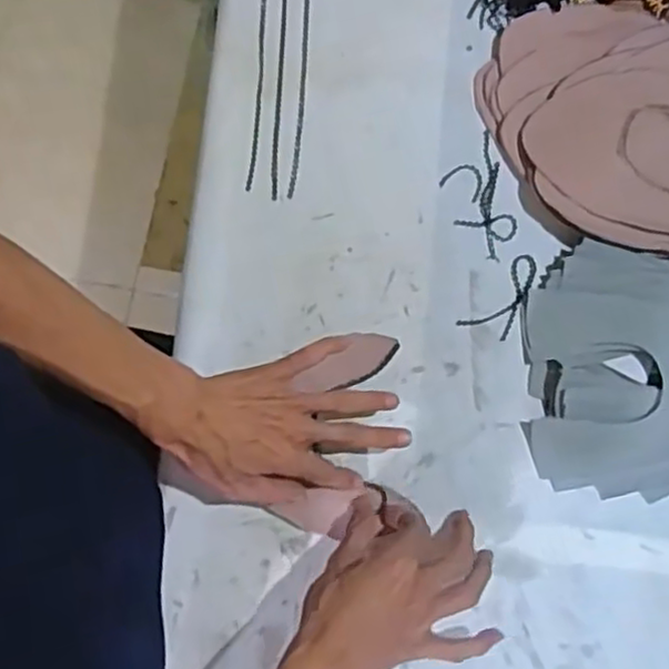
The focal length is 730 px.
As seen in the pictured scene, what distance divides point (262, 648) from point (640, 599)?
0.31 metres

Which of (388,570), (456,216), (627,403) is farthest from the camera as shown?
(456,216)

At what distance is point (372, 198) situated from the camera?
25.76 inches

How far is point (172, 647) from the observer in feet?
1.98

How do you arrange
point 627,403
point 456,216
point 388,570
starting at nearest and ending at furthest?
point 388,570 → point 627,403 → point 456,216

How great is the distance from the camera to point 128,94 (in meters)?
1.57

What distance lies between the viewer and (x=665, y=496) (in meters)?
0.62

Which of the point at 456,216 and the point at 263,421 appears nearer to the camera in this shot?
the point at 263,421

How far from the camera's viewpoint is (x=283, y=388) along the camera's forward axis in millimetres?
562

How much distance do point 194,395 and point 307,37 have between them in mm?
368

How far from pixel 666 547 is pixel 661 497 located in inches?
1.56

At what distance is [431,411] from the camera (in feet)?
2.08

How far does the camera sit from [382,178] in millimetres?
656

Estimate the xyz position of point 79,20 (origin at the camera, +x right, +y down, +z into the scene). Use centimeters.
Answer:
(-57.0, -70.6, 155.2)

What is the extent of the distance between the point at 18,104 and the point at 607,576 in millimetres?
1544

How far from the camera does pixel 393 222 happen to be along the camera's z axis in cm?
65.3

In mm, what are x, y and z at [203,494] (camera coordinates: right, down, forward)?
(-109, 128, 620)

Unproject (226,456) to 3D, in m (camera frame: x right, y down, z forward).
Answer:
(-0.077, 0.084, 0.532)

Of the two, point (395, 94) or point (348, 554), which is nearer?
point (348, 554)

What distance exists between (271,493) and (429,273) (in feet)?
0.76

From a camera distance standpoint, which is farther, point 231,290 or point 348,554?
point 231,290

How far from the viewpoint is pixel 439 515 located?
619 millimetres

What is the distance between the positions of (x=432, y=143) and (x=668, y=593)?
42.7cm
